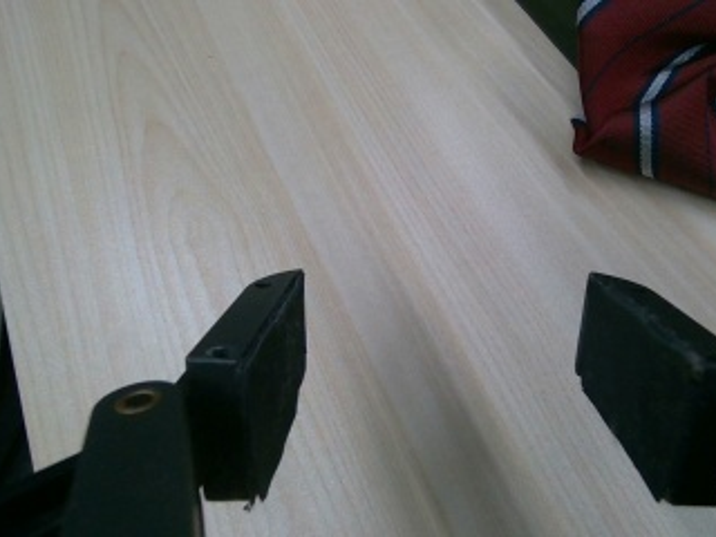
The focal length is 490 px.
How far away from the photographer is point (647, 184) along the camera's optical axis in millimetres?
166

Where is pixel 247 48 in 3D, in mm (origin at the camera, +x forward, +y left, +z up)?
(210, 47, 94)

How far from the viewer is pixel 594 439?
0.139 m

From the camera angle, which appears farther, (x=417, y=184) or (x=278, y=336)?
(x=417, y=184)

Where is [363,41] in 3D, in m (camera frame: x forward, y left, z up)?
(0.204, -0.003, 0.095)

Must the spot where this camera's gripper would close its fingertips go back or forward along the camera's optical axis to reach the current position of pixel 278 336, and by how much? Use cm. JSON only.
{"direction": "back", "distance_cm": 2.9}

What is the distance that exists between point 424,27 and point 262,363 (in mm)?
178

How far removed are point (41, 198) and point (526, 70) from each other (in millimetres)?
195

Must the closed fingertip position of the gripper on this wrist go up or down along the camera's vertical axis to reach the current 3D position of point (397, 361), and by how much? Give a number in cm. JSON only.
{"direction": "down", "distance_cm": 2.3}

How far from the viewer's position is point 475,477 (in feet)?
0.457

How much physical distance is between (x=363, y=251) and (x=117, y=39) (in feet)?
0.499

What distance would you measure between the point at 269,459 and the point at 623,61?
15.6cm

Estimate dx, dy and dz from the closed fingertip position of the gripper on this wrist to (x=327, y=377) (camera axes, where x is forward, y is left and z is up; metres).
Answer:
(0.044, 0.027, -0.028)

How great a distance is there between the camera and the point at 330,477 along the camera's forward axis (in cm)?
14.5

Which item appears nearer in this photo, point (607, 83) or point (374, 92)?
point (607, 83)

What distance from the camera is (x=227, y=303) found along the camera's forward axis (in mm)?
169

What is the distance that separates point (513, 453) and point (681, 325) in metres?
0.081

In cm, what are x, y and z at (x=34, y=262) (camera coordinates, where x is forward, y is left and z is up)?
(18.4, 11.6, 0.2)

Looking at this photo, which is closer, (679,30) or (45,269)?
(679,30)

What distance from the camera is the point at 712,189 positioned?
0.151 m

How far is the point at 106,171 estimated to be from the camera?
19.5cm

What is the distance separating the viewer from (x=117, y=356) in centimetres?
16.7

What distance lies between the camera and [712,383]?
63mm

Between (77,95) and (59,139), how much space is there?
22mm

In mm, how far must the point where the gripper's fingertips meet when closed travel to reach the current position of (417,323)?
48

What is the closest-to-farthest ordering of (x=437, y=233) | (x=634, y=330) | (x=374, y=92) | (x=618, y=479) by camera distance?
(x=634, y=330)
(x=618, y=479)
(x=437, y=233)
(x=374, y=92)

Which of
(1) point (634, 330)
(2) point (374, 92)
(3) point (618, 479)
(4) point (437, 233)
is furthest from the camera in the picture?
(2) point (374, 92)
